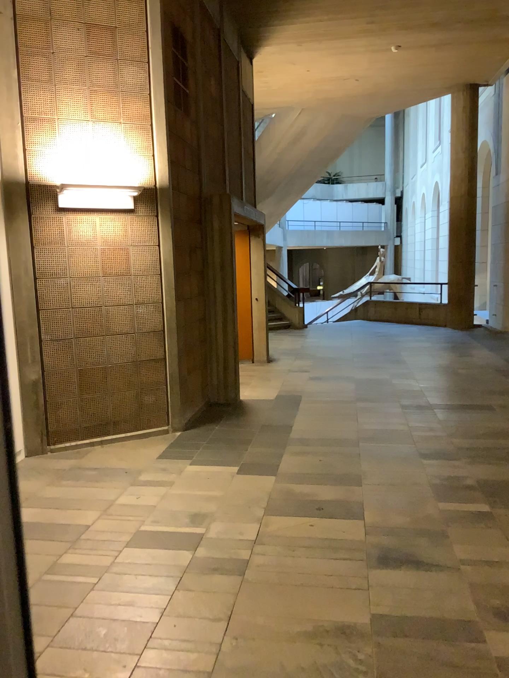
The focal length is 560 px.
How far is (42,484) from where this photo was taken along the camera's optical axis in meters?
4.04

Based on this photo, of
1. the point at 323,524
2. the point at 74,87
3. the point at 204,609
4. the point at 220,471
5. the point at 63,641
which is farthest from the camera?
the point at 74,87

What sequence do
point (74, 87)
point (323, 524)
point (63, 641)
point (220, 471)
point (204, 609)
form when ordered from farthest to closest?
point (74, 87) > point (220, 471) > point (323, 524) > point (204, 609) > point (63, 641)

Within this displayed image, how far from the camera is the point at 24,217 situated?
4.41 m

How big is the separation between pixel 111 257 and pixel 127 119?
1.16 m

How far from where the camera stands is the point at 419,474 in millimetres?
3965

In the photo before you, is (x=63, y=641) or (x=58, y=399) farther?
(x=58, y=399)

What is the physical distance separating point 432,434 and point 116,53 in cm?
411

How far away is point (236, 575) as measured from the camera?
2.79m

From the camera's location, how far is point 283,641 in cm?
230

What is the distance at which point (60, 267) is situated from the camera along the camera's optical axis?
4.59 meters

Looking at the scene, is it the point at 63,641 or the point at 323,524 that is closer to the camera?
the point at 63,641

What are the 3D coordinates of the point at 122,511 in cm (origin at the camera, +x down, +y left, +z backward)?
(113, 83, -356)

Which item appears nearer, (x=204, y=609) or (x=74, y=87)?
(x=204, y=609)

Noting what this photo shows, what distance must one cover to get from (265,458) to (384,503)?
1.15 m

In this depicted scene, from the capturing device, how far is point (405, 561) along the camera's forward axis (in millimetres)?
2861

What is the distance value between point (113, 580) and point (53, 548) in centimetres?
55

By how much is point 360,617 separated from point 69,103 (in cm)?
416

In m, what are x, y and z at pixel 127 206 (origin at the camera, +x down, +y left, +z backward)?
(-1.06, 1.07, -4.78)

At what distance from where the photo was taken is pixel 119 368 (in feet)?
16.1

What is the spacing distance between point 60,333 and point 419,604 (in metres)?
3.38

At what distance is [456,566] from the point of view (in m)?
2.80

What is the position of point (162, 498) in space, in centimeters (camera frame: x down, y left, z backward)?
(110, 61, -373)
